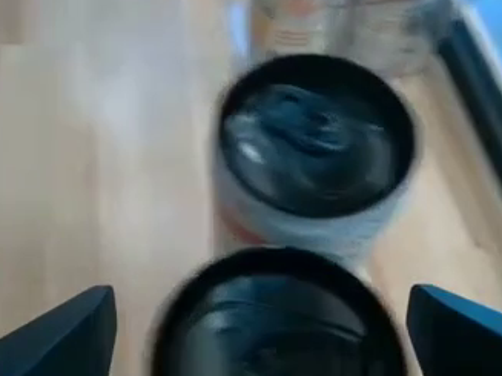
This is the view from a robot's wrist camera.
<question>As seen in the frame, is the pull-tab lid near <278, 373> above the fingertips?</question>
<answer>no</answer>
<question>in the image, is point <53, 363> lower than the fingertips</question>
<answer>yes</answer>
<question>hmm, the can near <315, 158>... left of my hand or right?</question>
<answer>right</answer>
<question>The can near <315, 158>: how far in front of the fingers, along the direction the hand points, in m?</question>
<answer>0.032</answer>
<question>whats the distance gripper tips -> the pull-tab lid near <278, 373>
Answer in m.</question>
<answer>0.014</answer>
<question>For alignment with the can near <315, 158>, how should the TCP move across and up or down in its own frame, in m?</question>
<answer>0.014 to the right / 0.025 up</answer>
